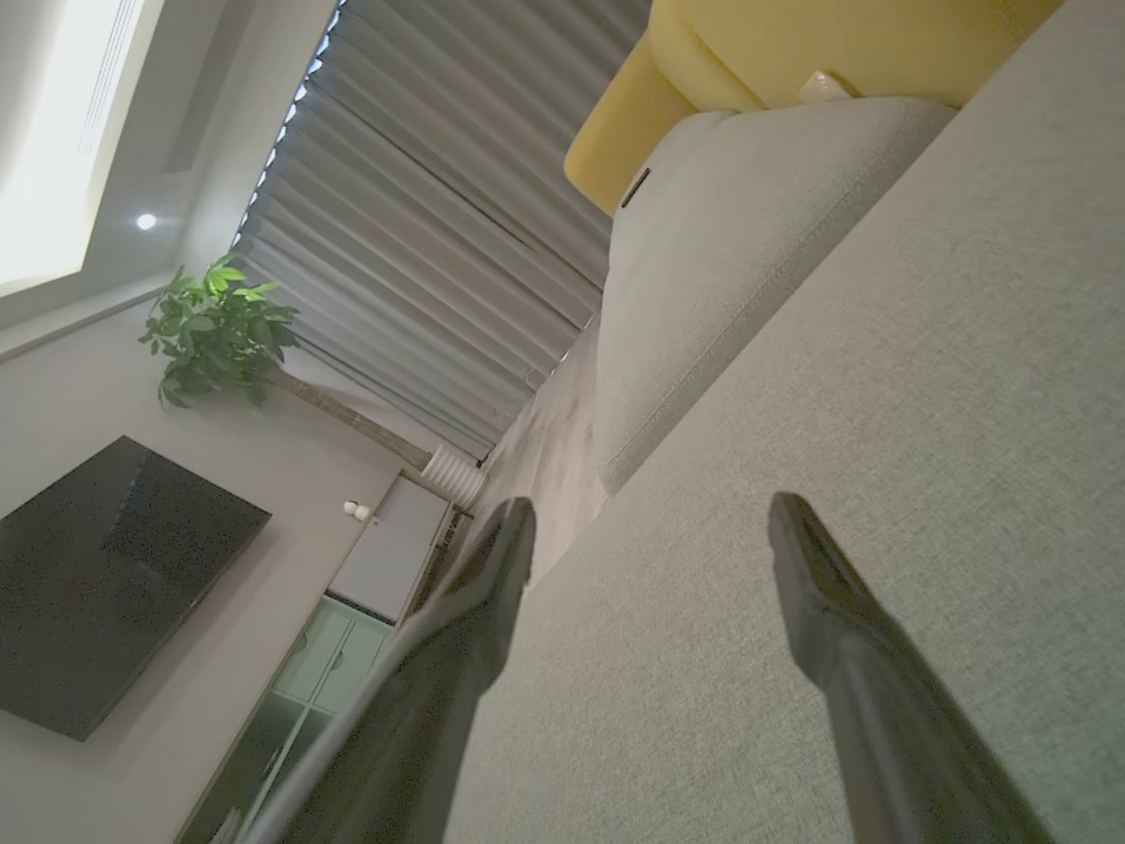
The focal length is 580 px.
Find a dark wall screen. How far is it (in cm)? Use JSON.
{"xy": [68, 585], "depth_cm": 206.0}
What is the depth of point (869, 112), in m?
0.61
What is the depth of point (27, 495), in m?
2.25
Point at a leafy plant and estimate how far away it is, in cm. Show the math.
Pixel: (214, 333)
Opposite edges: (180, 406), (248, 281)
Span in pixels = √((248 - 180)² + (406 - 281)²) = 142 px
Real span ≈ 78.4 cm
Distance from the camera = focal length × real span / span in pixels = 580 × 78.4 / 142 = 320.2 cm
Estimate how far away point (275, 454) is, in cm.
324.6
